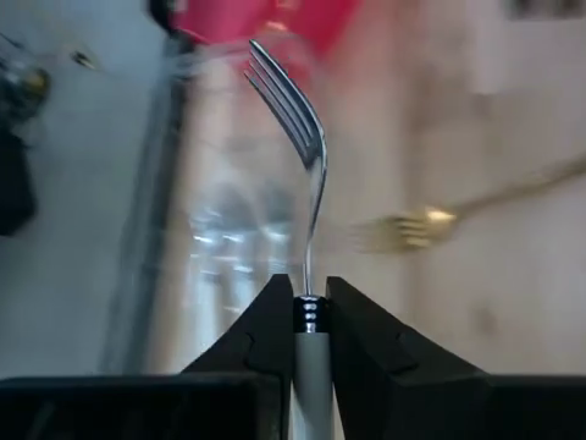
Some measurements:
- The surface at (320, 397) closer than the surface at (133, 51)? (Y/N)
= Y.
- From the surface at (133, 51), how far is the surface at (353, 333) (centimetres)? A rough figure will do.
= 231
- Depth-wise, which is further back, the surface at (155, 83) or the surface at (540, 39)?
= surface at (155, 83)
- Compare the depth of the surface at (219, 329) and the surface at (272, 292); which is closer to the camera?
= surface at (272, 292)
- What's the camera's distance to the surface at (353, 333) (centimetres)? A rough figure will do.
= 8
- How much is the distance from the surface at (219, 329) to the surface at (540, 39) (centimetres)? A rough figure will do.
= 31
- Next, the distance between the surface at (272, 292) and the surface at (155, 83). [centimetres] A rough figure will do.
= 201
